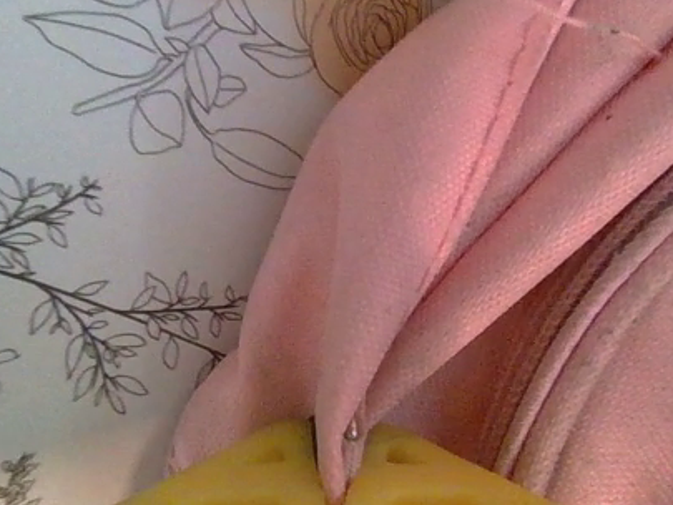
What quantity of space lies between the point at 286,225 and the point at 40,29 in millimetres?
45

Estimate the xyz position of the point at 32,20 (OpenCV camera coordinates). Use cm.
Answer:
(-3.8, -2.9, 7.8)

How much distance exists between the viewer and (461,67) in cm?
9.2

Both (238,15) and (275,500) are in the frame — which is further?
(238,15)

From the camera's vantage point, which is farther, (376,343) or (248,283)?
(248,283)

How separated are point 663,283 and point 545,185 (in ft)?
0.14

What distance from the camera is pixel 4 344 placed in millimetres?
86

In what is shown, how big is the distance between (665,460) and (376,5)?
0.361ft

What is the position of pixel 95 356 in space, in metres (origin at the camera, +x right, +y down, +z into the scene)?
(-0.035, 0.015, 0.095)

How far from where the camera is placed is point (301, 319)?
101 mm

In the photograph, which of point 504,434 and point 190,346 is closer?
point 190,346

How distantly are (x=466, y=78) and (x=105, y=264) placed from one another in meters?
0.06

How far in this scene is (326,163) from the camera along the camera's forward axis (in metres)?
0.10

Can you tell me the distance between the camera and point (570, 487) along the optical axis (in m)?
0.13

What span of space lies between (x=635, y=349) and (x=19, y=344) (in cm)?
11.0

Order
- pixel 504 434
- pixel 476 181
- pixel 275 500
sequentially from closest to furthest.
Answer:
1. pixel 275 500
2. pixel 476 181
3. pixel 504 434

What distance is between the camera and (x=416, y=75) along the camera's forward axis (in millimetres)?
93

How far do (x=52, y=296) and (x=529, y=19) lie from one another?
0.08m

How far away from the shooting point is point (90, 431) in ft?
0.32

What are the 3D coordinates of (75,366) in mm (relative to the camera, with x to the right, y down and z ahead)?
(-38, 16, 93)

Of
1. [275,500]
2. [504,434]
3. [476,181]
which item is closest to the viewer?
[275,500]

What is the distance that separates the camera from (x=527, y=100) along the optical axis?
9.5 centimetres

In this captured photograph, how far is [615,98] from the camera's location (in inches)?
3.88
